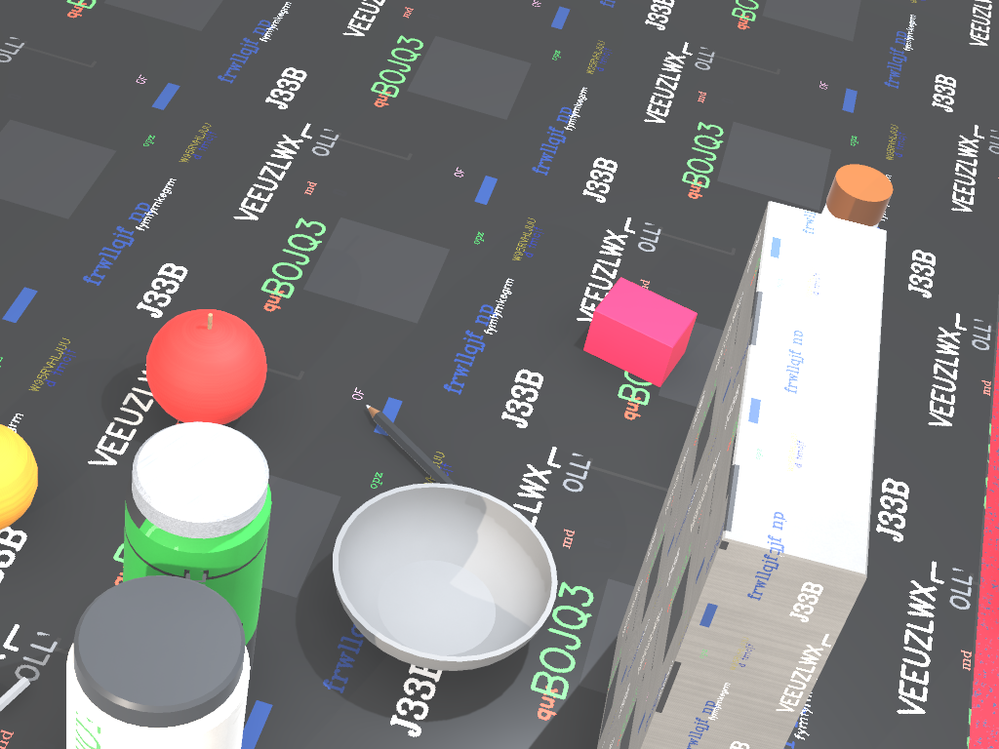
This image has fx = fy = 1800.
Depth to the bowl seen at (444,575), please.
98.3 cm
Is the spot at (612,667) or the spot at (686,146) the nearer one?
the spot at (612,667)
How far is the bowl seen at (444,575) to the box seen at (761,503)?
37.1 cm
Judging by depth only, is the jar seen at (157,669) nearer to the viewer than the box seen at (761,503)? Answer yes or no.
no
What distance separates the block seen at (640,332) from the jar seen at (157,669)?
44.1 cm
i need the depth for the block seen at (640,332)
110.4 cm
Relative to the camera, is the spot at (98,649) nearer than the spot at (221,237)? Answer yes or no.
yes
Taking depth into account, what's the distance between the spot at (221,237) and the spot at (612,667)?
39.3 cm
